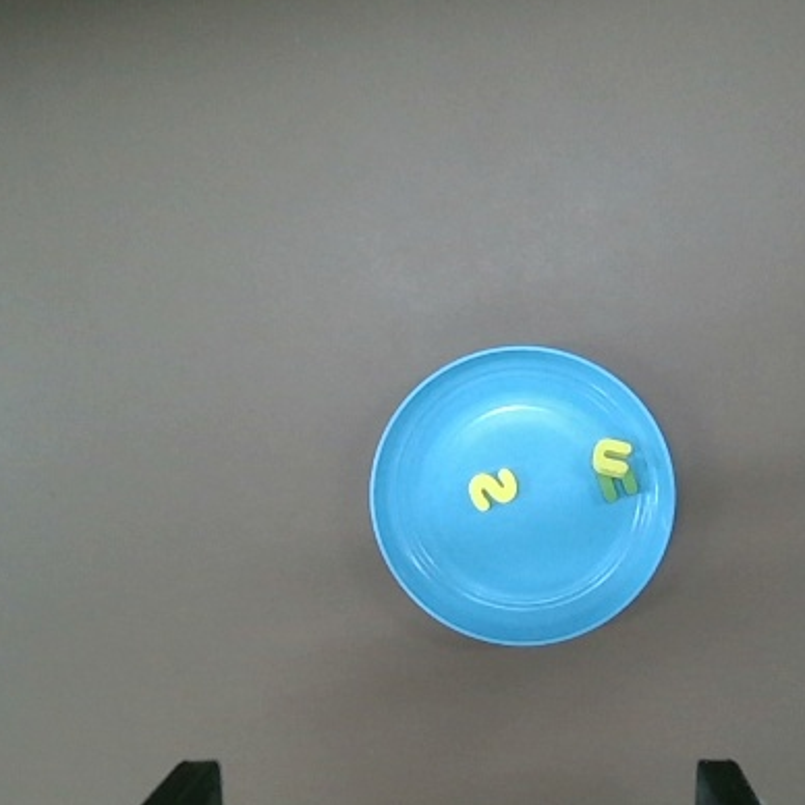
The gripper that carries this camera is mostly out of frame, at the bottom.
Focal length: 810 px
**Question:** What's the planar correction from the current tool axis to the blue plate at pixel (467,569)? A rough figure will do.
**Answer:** 2 cm left, then 4 cm down

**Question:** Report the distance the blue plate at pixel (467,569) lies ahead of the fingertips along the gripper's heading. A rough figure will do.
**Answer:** 38 cm

